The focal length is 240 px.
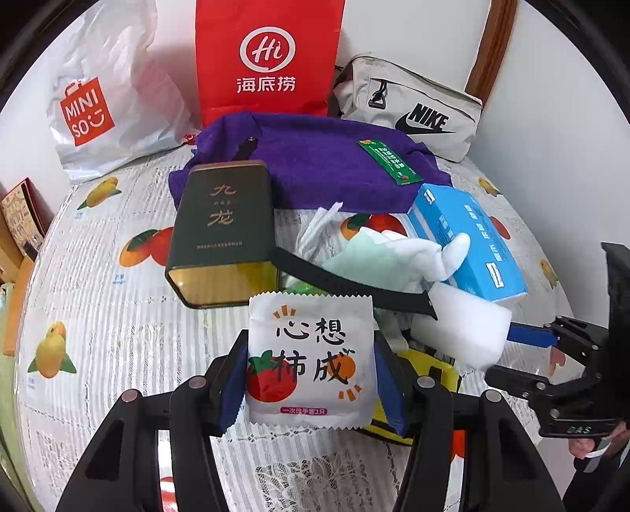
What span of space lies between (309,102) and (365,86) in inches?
4.83

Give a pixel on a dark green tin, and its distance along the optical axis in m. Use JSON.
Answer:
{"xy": [222, 232], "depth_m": 0.154}

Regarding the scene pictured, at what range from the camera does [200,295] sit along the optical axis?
17.0cm

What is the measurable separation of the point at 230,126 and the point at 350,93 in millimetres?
235

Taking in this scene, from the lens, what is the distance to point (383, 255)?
20.6cm

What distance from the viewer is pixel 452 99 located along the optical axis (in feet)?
1.137

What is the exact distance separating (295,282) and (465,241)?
152mm

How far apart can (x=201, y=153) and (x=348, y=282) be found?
0.751 ft

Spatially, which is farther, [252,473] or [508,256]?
[508,256]

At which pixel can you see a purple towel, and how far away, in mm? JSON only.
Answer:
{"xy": [323, 166], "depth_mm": 317}

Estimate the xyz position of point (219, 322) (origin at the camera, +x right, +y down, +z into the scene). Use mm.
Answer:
(-74, 40, 184)

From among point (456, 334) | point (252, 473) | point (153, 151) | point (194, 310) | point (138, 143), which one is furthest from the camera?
point (153, 151)

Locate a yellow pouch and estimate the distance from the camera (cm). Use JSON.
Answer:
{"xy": [428, 370], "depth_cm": 16.5}

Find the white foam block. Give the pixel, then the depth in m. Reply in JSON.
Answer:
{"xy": [460, 327], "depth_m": 0.153}

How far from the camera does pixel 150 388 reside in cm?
14.1

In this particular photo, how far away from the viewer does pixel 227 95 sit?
0.990 feet

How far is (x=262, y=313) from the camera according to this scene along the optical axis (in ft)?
0.363

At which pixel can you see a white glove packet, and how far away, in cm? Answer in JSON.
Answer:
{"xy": [309, 360], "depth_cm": 9.9}

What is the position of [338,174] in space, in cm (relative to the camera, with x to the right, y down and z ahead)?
(3.8, -13.6, 31.0)

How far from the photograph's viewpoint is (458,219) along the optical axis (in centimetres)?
21.4

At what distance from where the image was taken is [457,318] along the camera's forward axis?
6.26 inches

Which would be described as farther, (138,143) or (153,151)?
(153,151)
